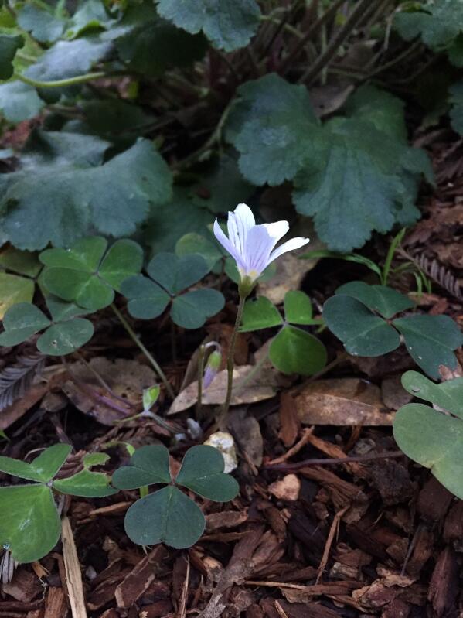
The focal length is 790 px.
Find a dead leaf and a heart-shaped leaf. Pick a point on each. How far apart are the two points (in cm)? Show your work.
Dead leaf: at (342, 403), depth: about 44.5 cm
Heart-shaped leaf: at (90, 270), depth: about 48.3 cm
Gap in the image plane: about 16.8 cm
Depth gap = 48.3 - 44.5 = 3.8 cm
Distance = sqrt(gap in the image plane^2 + depth gap^2) = sqrt(16.8^2 + 3.8^2) = 17.2 cm
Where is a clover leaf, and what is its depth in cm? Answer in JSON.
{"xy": [170, 500], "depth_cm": 37.7}
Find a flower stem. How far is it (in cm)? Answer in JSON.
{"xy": [232, 358], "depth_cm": 41.0}
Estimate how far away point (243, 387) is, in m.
0.463
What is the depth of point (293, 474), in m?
0.426
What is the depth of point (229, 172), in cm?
58.5
